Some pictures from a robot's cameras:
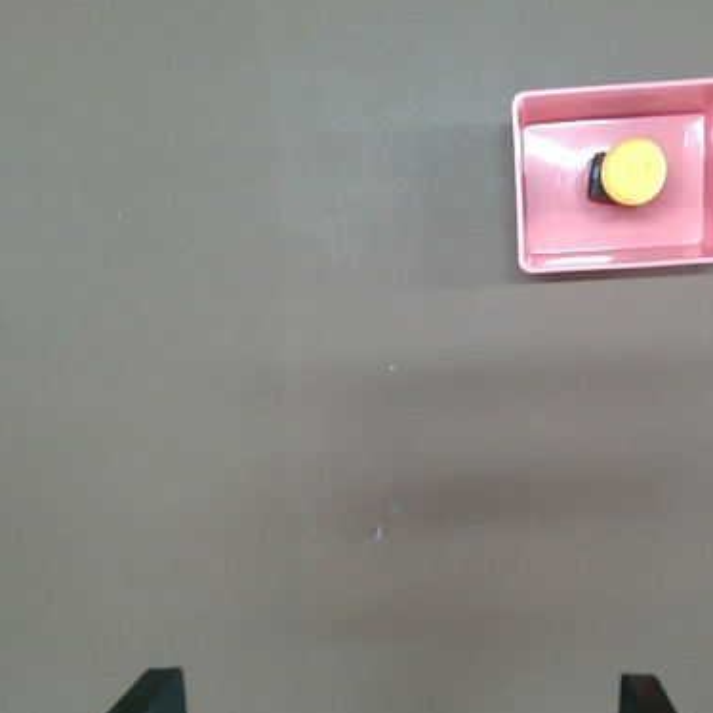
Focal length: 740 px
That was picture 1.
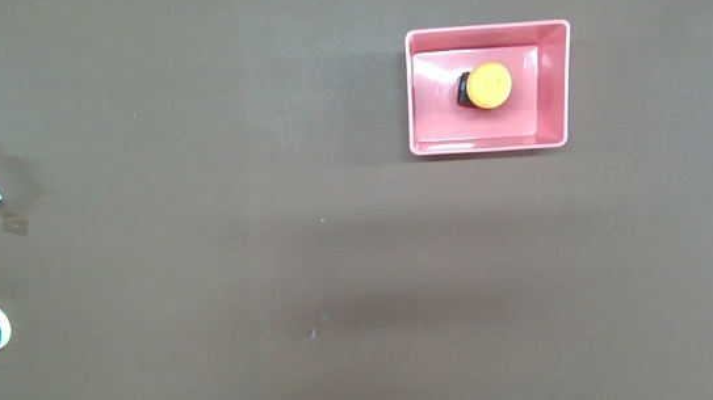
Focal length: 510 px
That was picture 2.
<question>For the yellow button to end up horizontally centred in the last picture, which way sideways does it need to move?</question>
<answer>left</answer>
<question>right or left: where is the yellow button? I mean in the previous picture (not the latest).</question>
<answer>right</answer>
